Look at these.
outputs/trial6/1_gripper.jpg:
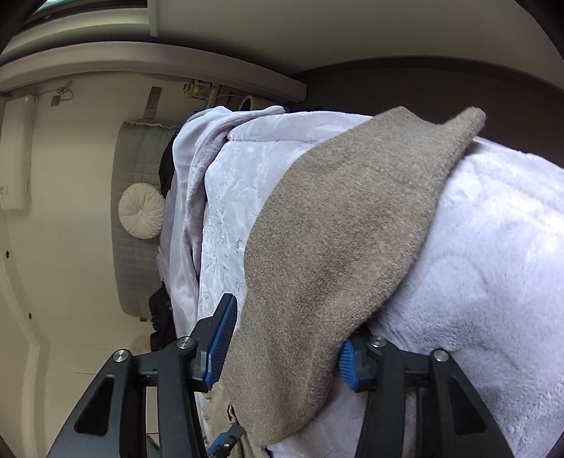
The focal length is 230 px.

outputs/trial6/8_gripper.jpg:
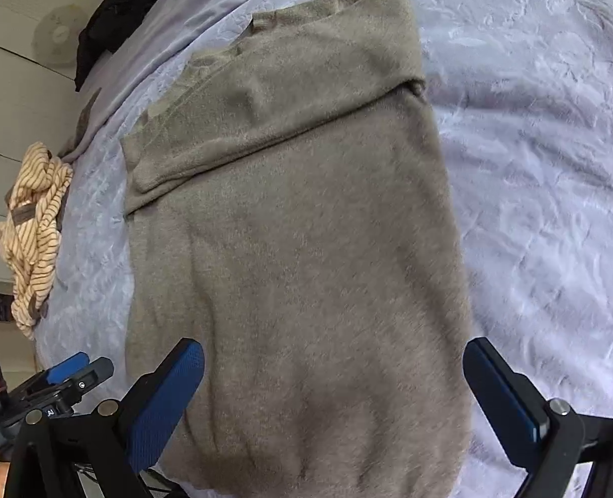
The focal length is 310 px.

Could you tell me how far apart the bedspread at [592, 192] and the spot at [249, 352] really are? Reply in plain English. Around 28 centimetres, point to point.
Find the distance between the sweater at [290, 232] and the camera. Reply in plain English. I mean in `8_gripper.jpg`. Roughly 25 centimetres.
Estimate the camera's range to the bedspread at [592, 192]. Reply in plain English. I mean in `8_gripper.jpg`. 14 centimetres from the camera.
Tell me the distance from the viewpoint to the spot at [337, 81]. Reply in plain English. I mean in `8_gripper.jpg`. Looks like 24 centimetres.
